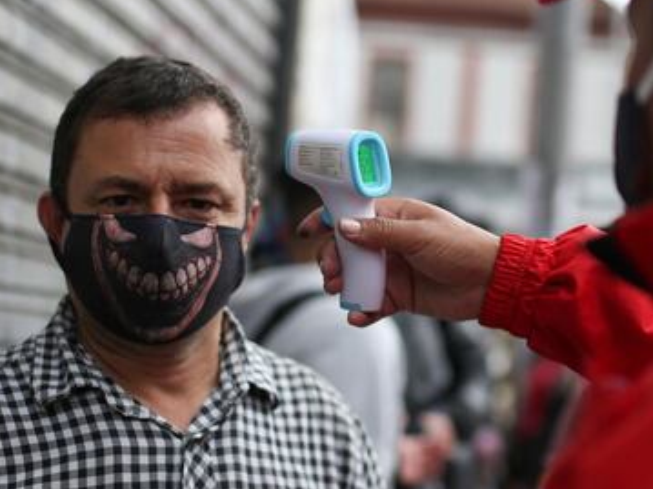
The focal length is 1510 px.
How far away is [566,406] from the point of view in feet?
34.0

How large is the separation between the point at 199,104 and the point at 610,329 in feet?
3.43

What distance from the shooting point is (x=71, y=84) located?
16.3 feet

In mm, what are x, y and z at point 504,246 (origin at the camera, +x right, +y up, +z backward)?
(327, -3, -2748)

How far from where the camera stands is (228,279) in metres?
3.03

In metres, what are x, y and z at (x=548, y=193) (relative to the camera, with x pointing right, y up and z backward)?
(1.36, 0.31, -9.16)

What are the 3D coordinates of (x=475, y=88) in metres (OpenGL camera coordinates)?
(4.59, 4.82, -46.15)

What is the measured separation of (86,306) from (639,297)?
3.55 feet

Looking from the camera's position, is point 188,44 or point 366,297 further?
point 188,44

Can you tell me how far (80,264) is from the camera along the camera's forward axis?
9.68ft

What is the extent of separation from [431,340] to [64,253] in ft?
12.7

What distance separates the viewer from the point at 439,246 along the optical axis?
2.79m

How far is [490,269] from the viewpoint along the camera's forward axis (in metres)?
2.75

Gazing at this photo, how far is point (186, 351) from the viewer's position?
2982 mm

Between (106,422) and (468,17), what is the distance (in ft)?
153

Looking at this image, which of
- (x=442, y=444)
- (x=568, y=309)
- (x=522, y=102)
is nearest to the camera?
(x=568, y=309)

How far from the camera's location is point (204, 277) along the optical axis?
9.78ft

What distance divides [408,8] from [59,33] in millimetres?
44803

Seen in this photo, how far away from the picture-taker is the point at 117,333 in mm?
2931

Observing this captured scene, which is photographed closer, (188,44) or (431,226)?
(431,226)

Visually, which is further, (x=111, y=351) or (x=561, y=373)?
(x=561, y=373)

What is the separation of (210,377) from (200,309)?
0.46 feet

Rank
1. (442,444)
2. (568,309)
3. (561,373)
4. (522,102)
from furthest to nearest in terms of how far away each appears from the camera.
1. (522,102)
2. (561,373)
3. (442,444)
4. (568,309)
